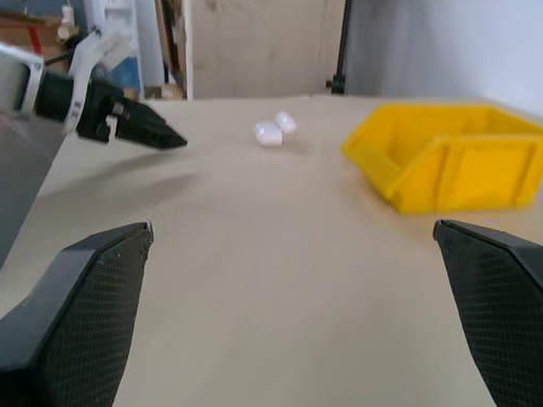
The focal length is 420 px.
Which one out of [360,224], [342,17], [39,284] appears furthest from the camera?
[342,17]

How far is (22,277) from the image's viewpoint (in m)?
0.28

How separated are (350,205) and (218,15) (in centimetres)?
93.6

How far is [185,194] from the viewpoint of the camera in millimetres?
404

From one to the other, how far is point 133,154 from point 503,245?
1.534 feet

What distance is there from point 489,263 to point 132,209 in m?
0.33

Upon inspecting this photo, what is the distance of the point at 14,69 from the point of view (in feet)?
1.20

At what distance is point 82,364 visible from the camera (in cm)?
6.4

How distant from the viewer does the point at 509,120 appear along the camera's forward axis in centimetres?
44.4

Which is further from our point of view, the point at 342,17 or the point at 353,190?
the point at 342,17

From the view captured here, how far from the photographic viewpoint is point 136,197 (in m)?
0.39

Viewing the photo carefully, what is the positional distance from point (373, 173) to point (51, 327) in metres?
0.37

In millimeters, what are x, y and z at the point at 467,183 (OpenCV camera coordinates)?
(181, -18, 382)

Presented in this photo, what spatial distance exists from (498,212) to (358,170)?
0.512ft

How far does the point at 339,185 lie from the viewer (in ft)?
1.47

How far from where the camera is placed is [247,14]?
1149 mm

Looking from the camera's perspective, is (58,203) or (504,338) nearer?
(504,338)

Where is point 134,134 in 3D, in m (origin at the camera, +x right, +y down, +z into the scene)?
(-0.146, -0.073, 0.441)

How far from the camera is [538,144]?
376 millimetres

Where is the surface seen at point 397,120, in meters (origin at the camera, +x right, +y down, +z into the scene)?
(0.139, -0.092, 0.460)

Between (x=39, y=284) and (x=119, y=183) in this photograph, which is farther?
(x=119, y=183)

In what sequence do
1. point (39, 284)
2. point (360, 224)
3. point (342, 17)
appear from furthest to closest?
point (342, 17)
point (360, 224)
point (39, 284)
